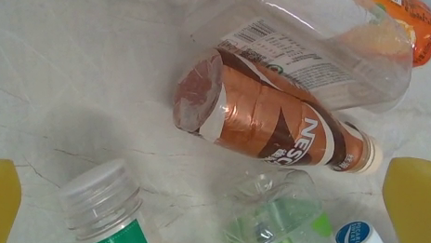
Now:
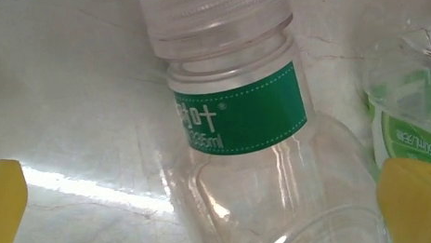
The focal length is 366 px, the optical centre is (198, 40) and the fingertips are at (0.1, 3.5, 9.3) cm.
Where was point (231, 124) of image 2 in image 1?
out of view
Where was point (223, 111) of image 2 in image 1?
out of view
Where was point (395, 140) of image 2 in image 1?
out of view
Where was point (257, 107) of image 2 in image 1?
out of view
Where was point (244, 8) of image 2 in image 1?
[106, 195]
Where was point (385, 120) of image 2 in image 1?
out of view
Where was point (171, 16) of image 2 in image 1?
[71, 204]
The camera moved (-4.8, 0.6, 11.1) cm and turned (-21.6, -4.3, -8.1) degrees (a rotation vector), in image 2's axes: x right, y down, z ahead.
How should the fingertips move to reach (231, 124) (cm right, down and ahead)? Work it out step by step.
Same point in image 1: out of view, so can't triangulate
Estimated depth ~ 9.3 cm
Right of the camera = (x - centre x) * depth / focal length = (231 - 198) * 9.3 / 366 = 0.8 cm
Down from the camera = (y - centre y) * depth / focal length = (124 - 40) * 9.3 / 366 = 2.1 cm
From the fingertips = (right, down, depth) - fingertips = (0.8, 2.1, 9.3) - (0.1, 3.5, 9.3) = (0.7, -1.4, 0.0) cm
Between the fingers? maybe
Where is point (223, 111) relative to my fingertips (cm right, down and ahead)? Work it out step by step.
Same point in image 1: out of view, so can't triangulate
Estimated depth ~ 9.2 cm
Right of the camera = (x - centre x) * depth / focal length = (223 - 198) * 9.2 / 366 = 0.6 cm
Down from the camera = (y - centre y) * depth / focal length = (111 - 40) * 9.2 / 366 = 1.8 cm
From the fingertips = (right, down, depth) - fingertips = (0.6, 1.8, 9.2) - (0.1, 3.5, 9.3) = (0.5, -1.7, -0.1) cm
Between the fingers? maybe
